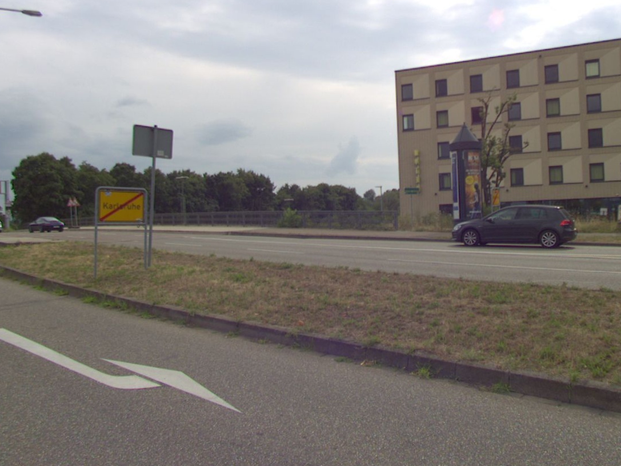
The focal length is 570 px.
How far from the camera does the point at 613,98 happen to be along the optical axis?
144 ft

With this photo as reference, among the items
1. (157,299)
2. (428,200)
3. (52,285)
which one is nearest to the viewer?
(157,299)

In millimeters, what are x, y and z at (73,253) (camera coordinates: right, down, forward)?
(-6527, 529, 16226)

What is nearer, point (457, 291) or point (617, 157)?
point (457, 291)

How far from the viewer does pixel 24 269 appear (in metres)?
14.0

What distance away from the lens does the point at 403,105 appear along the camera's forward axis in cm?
5178

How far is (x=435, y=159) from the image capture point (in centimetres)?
5064

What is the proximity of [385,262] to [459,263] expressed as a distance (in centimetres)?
175

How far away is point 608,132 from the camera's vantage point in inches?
1743

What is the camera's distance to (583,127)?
148ft

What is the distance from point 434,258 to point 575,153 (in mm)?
36431

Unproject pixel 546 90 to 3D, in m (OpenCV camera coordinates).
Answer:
(19.78, -11.61, 46.18)

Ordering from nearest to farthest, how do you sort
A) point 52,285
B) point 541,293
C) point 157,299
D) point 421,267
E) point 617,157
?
point 541,293 < point 157,299 < point 52,285 < point 421,267 < point 617,157

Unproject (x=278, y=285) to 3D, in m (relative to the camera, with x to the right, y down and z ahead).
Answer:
(-0.49, 0.81, 9.12)

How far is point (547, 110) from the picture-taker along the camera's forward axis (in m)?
46.5

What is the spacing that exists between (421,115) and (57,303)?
45.1m

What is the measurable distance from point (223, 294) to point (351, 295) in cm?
209

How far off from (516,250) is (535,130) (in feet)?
106

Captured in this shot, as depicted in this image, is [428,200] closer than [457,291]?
No

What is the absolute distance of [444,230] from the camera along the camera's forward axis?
97.3ft

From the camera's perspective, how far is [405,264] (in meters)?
13.3

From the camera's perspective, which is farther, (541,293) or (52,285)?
(52,285)

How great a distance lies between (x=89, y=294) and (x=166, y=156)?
131 inches
